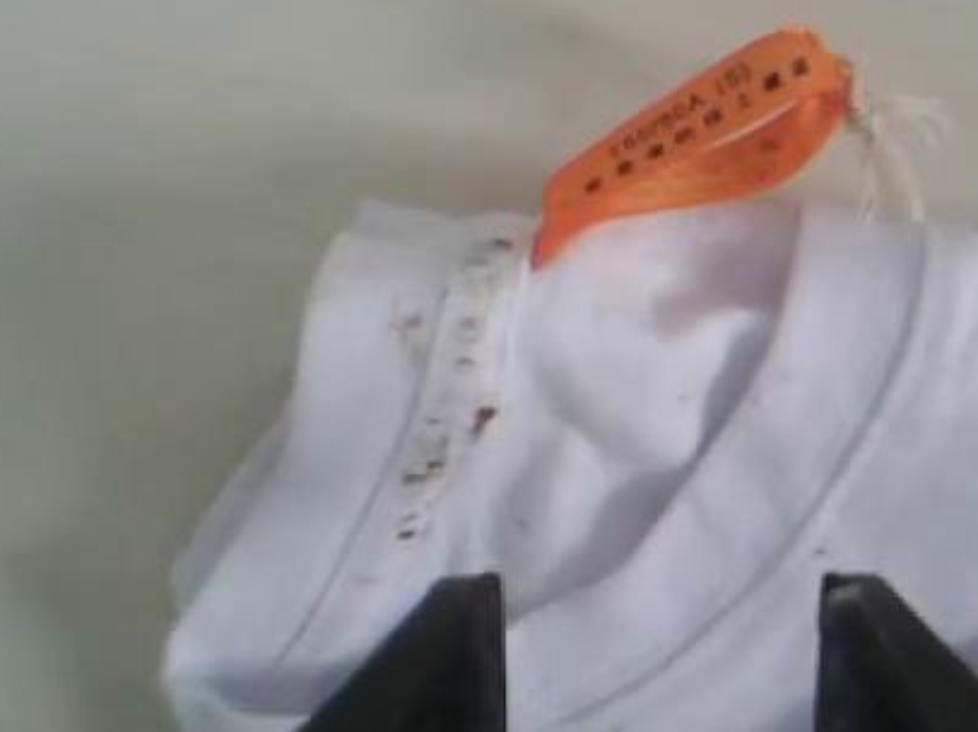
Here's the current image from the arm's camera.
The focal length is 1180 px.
(1) how much sideways and how much vertical for the gripper to target the orange tag
Answer in centimeters. Just the number. Count right and up as positive.
Solution: +0.3, +4.4
(2) how far ahead of the gripper tips is the orange tag along its axis
Answer in centimeters. Just the number.
Solution: 5.1
